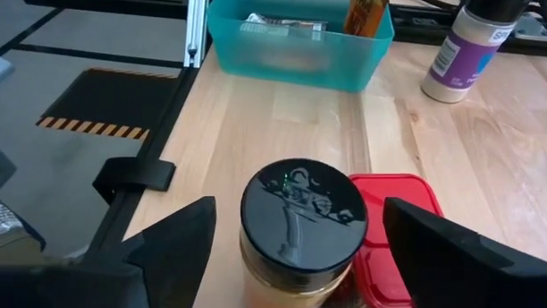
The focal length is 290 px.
closer to viewer pixel x=434, y=221 vs pixel x=346, y=134:
pixel x=434, y=221
nearest to cam (pixel x=263, y=117|pixel x=35, y=183):
pixel x=263, y=117
pixel x=256, y=191 depth from viewpoint (centimeters):
10
pixel x=534, y=251 distance from viewpoint (centimeters):
21
direct distance pixel x=346, y=134–pixel x=434, y=221 (centimeters):
20
